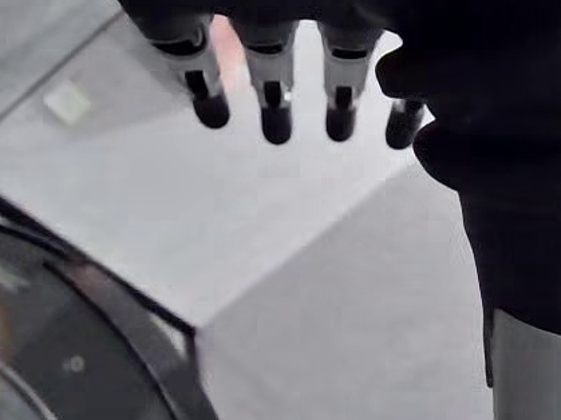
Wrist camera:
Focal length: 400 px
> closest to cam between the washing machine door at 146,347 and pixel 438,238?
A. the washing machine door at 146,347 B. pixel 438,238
A
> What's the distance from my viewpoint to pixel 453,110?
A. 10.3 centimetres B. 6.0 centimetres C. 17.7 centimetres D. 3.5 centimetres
B
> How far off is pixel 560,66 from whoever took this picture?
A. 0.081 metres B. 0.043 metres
B
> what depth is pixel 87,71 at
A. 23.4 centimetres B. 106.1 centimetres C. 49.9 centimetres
B
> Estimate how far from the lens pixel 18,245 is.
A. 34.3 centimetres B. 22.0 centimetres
B
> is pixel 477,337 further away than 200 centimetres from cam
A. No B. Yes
A
